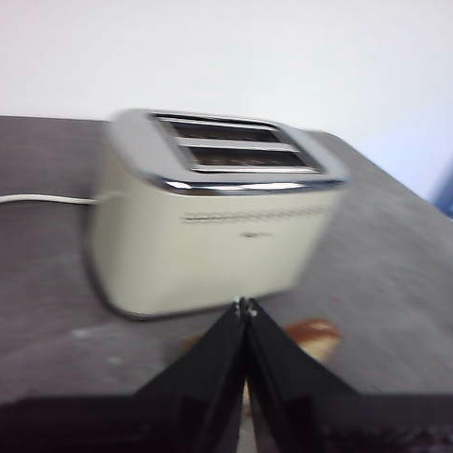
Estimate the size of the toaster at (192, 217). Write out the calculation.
Physical span ≈ 24.6 cm
Edge pixels: (95, 208), (322, 230)
Span in pixels = sqrt((322 - 95)^2 + (230 - 208)^2) = 228 px
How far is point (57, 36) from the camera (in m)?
0.682
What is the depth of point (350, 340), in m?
0.529
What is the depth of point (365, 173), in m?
0.999
